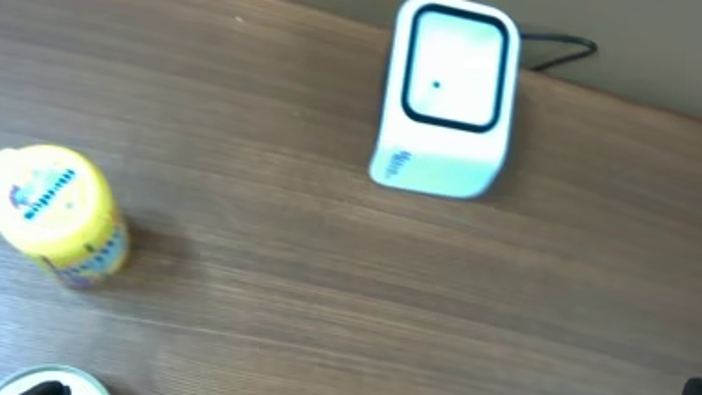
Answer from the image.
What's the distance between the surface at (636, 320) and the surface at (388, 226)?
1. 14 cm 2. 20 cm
2.
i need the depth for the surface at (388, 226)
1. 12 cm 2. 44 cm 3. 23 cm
2.
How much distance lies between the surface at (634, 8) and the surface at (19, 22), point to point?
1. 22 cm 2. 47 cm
2.
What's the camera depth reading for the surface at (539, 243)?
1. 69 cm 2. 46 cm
2.
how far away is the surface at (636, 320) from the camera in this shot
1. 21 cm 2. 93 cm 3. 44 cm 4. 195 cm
3.
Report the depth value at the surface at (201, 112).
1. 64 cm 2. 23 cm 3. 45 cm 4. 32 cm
3.
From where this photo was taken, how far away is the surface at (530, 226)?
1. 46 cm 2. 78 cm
1.
